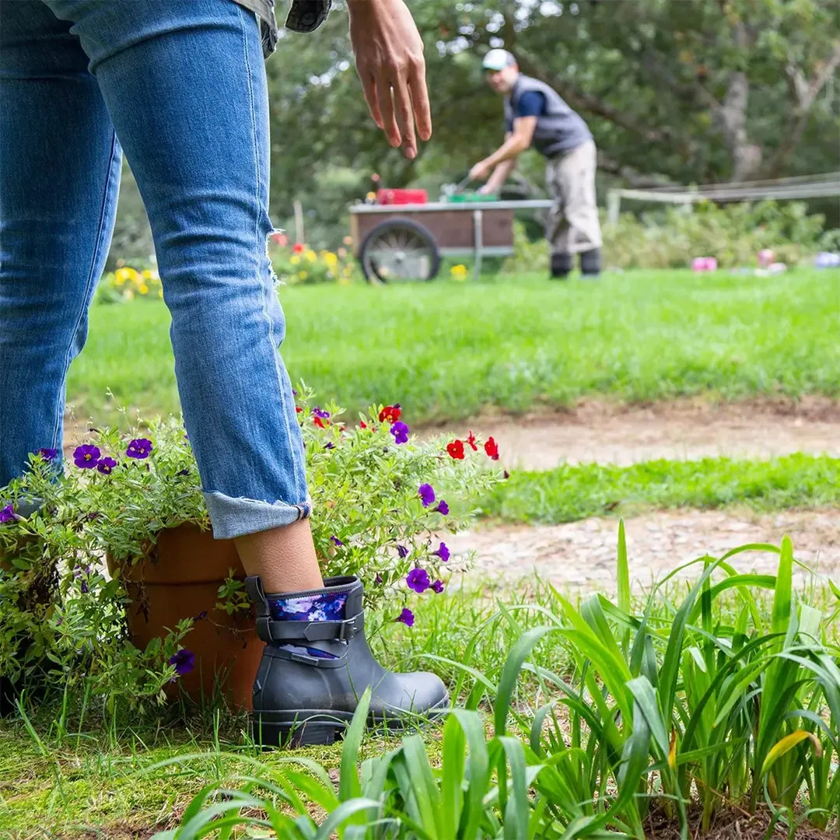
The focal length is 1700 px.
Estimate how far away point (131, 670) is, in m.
2.553
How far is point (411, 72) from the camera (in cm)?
261.9
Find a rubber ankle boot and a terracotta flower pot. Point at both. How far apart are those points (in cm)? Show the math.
Rubber ankle boot: at (327, 670), depth ≈ 247.0 cm
Terracotta flower pot: at (193, 597), depth ≈ 260.8 cm
Difference in the image plane ≈ 23.2 cm
Depth difference = 260.8 − 247.0 = 13.8 cm
Straight-line distance = √(difference in the image plane² + depth difference²) = √(23.2² + 13.8²) = 27.0 cm
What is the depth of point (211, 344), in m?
2.371
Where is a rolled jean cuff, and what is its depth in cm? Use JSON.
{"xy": [250, 515], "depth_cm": 237.5}
